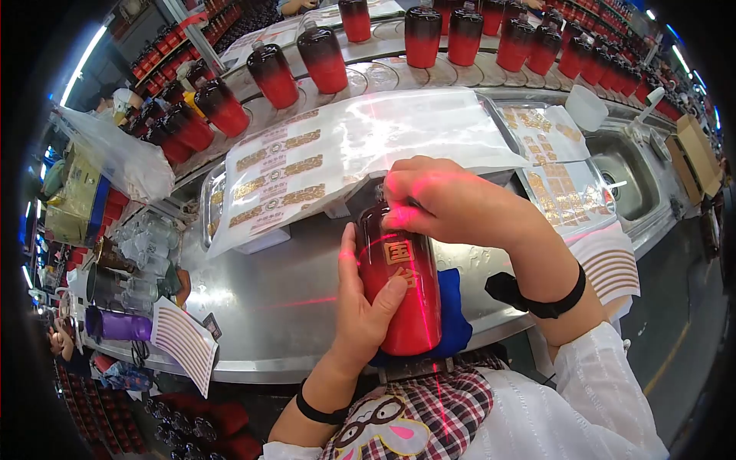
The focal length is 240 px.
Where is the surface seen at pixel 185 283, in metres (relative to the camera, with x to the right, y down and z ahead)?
(-0.441, 0.094, 0.396)

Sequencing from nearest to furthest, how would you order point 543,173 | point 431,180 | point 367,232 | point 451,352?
point 431,180 < point 367,232 < point 451,352 < point 543,173

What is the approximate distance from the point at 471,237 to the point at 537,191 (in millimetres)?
319

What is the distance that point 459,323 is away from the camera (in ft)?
0.96

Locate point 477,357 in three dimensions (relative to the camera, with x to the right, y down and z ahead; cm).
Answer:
(18.4, 21.9, 38.3)

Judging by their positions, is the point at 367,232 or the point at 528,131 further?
the point at 528,131

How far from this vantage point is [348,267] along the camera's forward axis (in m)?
0.24

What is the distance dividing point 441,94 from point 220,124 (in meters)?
0.51

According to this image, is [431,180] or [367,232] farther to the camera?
[367,232]

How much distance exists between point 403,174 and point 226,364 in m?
0.44

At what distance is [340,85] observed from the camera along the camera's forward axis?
17.98 inches

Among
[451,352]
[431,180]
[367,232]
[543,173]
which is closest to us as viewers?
[431,180]

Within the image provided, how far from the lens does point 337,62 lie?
0.40 m

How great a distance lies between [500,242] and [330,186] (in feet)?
0.84

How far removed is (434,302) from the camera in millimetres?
253

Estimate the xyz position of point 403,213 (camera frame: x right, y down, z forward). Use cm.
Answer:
(2.0, -2.5, 20.7)

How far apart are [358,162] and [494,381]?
359 millimetres

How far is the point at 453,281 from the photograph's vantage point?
0.32 m

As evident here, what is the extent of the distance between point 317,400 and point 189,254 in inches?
17.83

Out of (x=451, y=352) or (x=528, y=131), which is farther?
(x=528, y=131)

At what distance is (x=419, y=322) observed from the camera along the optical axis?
0.771ft

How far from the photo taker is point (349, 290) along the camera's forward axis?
232 mm

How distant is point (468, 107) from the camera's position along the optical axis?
38.4cm
